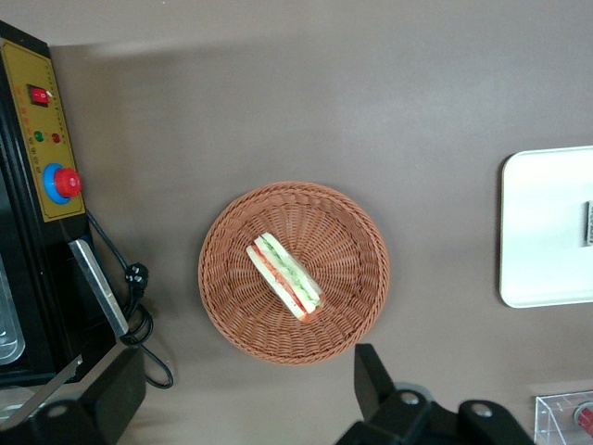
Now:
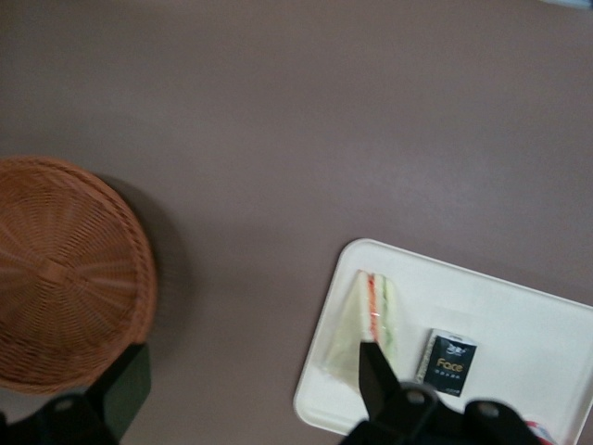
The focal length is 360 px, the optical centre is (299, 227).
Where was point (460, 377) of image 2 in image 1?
out of view
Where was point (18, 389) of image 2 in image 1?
[310, 361]
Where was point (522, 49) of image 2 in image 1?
out of view
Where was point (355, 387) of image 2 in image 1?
[542, 267]
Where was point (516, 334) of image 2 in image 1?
out of view
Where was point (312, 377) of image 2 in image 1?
[508, 273]
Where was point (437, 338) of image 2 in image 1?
out of view
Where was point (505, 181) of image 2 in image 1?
out of view
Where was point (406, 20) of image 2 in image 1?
out of view
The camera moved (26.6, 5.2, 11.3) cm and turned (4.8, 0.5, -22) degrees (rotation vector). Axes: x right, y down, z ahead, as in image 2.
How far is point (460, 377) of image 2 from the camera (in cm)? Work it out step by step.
In image 1: out of view, so can't triangulate
Depth ≈ 45.6 cm
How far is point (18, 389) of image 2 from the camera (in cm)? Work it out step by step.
In image 1: (310, 361)
Lens distortion: small
With the camera's turn undone = (310, 361) rotated by (-4.8, -0.5, 22) degrees = (249, 389)
Parallax in x = 249 - 18 = 231 px
Pixels from centre = 249 - 299 = -50 px
Depth = (focal length * move right - pixels from centre * move ahead) / parallax = (360 * 26.6 - (-50) * 11.3) / 231 = (9576 - (-565)) / 231 = 10141 / 231 = 43.9 cm
